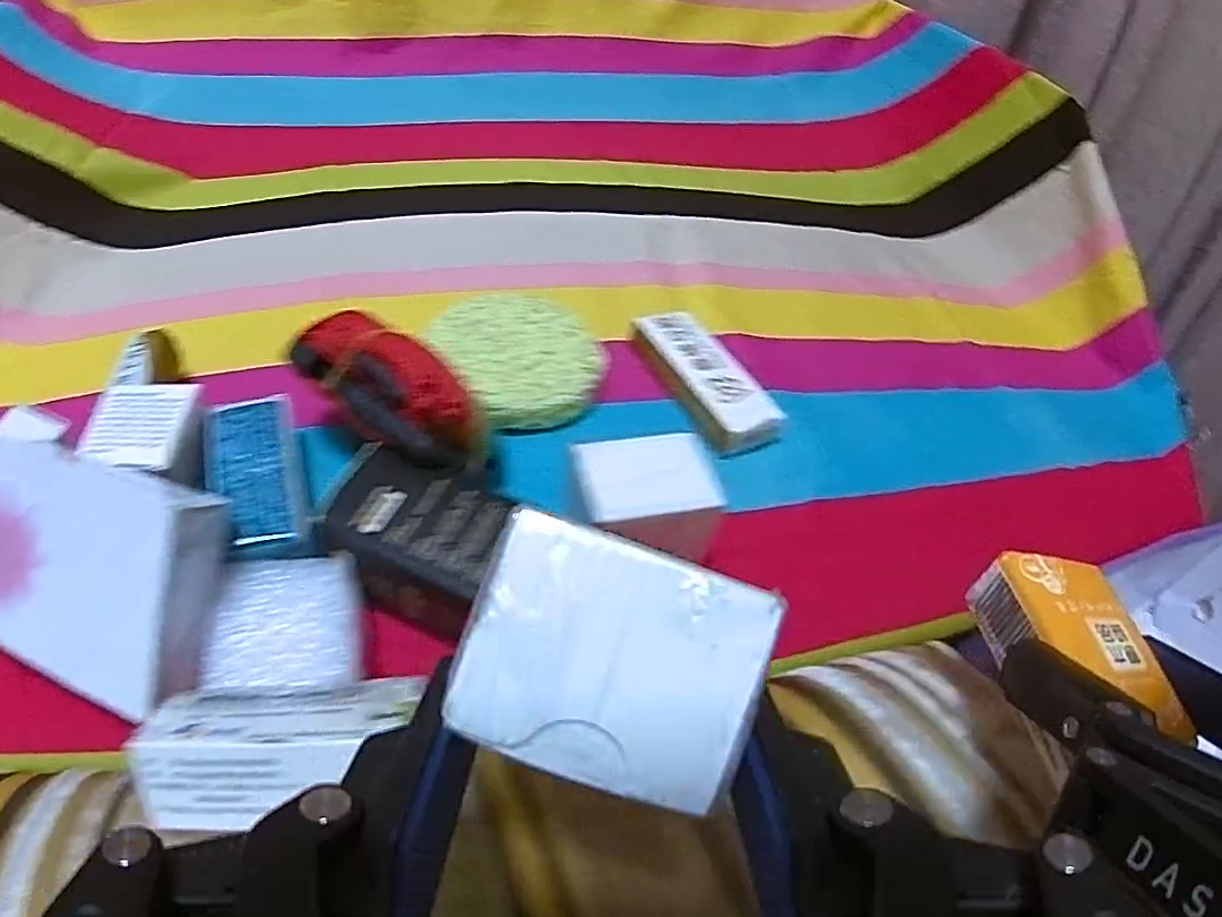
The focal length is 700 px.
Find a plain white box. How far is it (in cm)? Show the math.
Position in the image: (648, 489)
Endpoints: (581, 508), (722, 493)
Span in pixels = sqrt((722 - 581)^2 + (508 - 493)^2) = 142 px
True span: about 4.7 cm
Depth = focal length * true span / span in pixels = 700 * 4.7 / 142 = 23.2 cm
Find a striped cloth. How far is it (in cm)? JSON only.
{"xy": [227, 142], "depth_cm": 40.6}
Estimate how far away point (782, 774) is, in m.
0.09
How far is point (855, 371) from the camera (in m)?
0.35
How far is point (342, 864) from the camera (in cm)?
7.0
